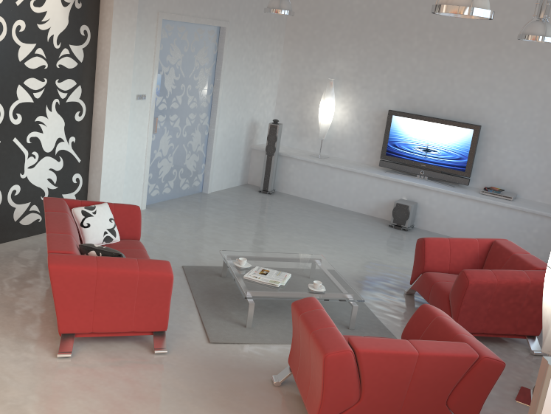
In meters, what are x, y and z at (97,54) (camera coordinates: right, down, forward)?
(-2.00, -1.72, 7.25)

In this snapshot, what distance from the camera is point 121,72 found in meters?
7.38

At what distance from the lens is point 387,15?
32.6 feet

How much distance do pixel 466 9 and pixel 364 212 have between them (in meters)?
6.17

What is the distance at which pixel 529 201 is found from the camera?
9.25 meters

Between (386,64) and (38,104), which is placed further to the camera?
(386,64)

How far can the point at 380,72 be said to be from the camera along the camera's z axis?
10.1m

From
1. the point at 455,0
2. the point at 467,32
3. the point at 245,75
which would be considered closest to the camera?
the point at 455,0

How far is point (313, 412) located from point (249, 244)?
3841 mm

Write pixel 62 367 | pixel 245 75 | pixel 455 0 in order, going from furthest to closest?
pixel 245 75 → pixel 62 367 → pixel 455 0

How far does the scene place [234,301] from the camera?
20.1ft

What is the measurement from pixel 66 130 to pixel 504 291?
477cm

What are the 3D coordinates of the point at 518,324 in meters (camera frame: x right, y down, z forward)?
(2.15, 1.04, 5.94)

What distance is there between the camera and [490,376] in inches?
162

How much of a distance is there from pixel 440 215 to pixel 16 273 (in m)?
5.87

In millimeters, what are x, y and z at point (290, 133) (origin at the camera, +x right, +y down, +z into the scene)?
(259, -1235, 11061)

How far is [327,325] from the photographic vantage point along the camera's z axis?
13.8 feet

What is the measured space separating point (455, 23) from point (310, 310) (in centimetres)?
644

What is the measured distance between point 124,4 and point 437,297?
14.9 feet

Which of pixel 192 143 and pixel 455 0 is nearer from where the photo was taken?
pixel 455 0

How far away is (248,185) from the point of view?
1079 centimetres

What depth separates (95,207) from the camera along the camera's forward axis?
602 centimetres
